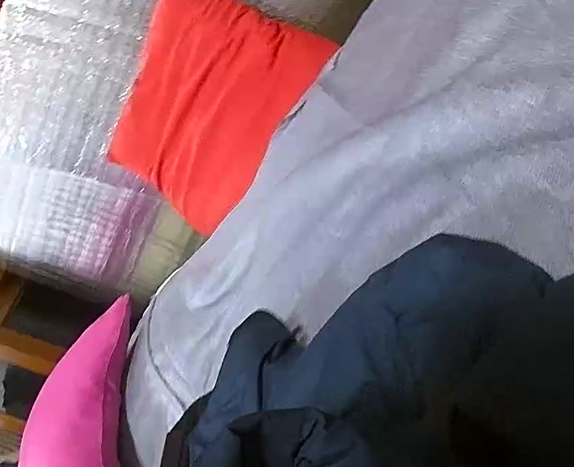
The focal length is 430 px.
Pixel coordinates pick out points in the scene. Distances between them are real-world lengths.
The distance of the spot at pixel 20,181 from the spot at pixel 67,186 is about 12cm.
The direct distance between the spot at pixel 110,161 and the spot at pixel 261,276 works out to 59cm.
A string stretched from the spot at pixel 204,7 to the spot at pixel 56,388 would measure 69cm.
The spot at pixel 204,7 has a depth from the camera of 65cm.
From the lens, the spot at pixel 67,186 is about 88cm away.
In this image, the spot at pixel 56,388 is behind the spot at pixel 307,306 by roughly 26cm.
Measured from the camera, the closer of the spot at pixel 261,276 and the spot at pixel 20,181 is the spot at pixel 261,276.
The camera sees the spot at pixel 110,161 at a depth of 87cm.
